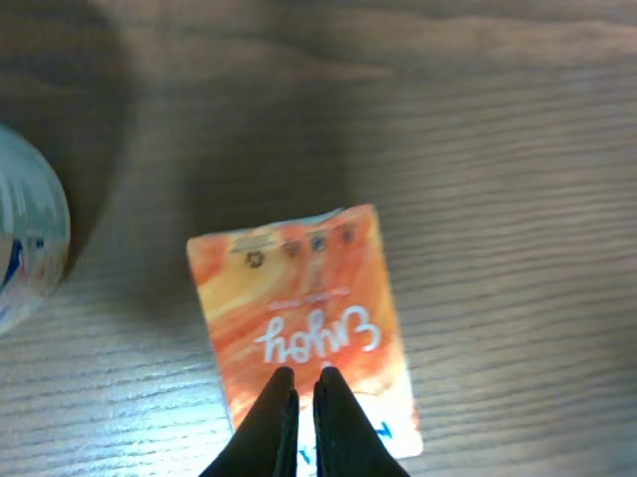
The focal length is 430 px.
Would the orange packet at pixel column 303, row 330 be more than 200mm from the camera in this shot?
No.
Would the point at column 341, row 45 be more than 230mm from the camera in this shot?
No.
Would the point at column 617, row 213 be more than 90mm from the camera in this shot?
Yes.
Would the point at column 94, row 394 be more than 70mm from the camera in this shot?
Yes.
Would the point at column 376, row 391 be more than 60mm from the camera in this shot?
Yes.
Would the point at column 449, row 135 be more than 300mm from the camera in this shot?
No.
